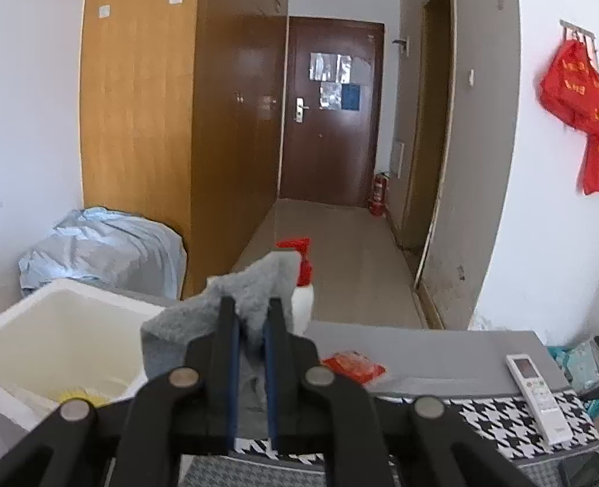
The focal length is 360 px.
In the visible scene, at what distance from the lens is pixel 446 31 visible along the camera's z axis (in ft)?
7.167

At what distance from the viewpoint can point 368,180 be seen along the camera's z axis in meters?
3.856

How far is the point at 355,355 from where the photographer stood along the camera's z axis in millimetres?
486

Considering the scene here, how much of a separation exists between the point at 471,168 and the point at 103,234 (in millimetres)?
1712

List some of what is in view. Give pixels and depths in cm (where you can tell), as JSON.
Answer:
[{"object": "red packet", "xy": [354, 367]}, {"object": "dark phone", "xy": [590, 483]}, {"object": "white remote", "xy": [541, 396]}, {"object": "grey sock", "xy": [215, 309]}, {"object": "foam box", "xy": [57, 343], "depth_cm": 30.0}]

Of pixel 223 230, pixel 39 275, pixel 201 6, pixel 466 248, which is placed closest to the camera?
pixel 39 275

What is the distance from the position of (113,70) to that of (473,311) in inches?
74.00

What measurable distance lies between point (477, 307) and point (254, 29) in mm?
2076

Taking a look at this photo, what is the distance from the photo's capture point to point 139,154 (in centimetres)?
140.0

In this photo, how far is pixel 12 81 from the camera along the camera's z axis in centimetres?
89.3

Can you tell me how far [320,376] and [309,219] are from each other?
10.977ft

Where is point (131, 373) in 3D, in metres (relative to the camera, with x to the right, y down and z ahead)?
(-0.170, 0.139, 0.325)

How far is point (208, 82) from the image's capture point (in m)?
1.440

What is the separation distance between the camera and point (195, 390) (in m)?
0.072

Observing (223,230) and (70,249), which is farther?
(223,230)

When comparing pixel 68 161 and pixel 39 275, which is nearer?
pixel 39 275

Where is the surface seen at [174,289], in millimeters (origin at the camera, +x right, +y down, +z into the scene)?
(-529, 202, 1460)

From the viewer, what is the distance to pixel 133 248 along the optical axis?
127.4 cm
